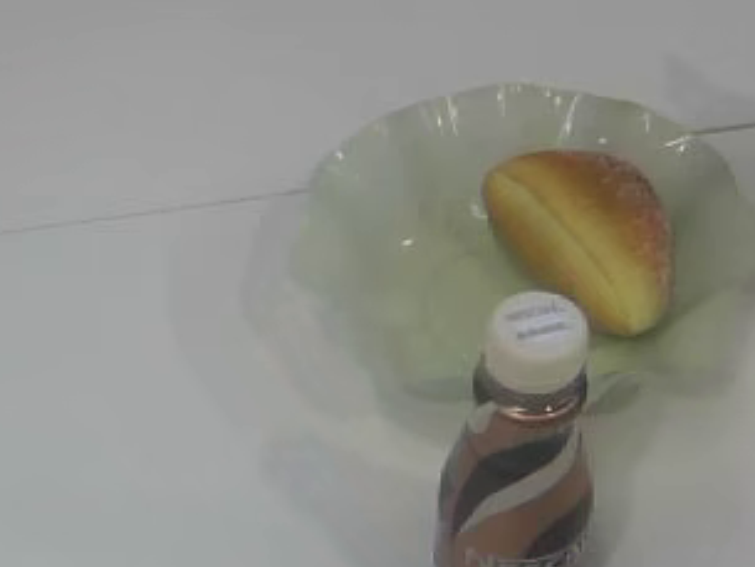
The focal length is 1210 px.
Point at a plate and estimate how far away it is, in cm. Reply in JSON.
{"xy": [399, 261], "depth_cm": 62.4}
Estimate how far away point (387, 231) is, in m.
0.625
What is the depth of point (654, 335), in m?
0.565
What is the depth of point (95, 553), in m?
0.539
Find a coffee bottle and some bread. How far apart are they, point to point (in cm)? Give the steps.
Coffee bottle: pixel (516, 474), depth ≈ 41.5 cm
Bread: pixel (575, 214), depth ≈ 56.7 cm
Gap in the image plane ≈ 13.0 cm
Depth gap = 56.7 - 41.5 = 15.2 cm
Distance = √(gap in the image plane² + depth gap²) = √(13.0² + 15.2²) = 20.0 cm
